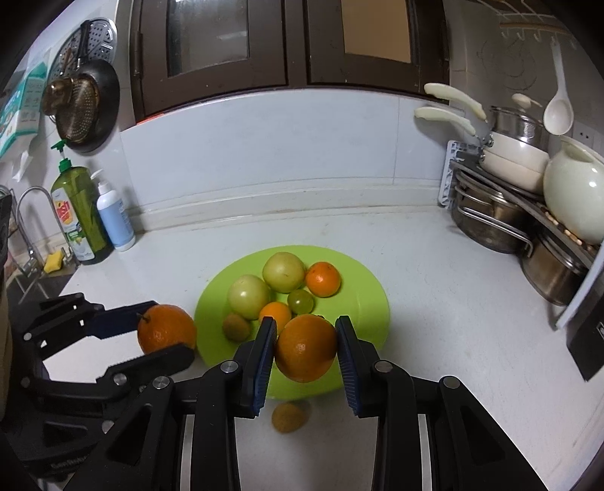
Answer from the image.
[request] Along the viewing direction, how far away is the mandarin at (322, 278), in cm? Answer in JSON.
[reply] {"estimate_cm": 25.7}
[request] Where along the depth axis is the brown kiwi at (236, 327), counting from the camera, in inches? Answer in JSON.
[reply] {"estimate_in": 8.6}
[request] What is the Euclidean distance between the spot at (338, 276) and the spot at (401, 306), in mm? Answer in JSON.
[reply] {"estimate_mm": 88}
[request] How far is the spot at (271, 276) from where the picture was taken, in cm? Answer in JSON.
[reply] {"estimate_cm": 26.3}
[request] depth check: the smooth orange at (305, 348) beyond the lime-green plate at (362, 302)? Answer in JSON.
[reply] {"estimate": false}
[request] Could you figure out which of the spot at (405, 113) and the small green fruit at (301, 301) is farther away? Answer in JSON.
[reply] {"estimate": "spot at (405, 113)"}
